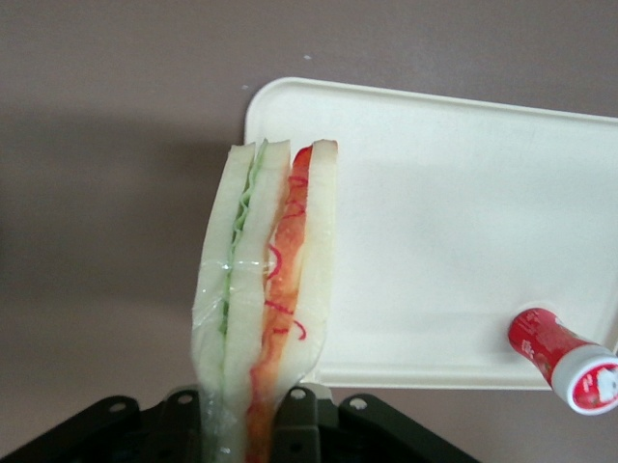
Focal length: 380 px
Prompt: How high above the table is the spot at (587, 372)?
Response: It's 8.2 cm up.

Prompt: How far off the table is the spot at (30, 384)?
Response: Its height is 0.0 cm.

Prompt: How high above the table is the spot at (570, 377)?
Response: It's 7.9 cm up.

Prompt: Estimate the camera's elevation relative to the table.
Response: It's 30.0 cm up.

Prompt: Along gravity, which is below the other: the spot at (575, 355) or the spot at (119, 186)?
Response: The spot at (119, 186) is lower.

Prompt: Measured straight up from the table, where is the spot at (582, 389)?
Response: Its height is 8.5 cm.

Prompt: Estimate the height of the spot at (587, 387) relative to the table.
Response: It's 8.5 cm up.

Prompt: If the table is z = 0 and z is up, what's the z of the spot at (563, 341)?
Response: Its height is 5.1 cm.

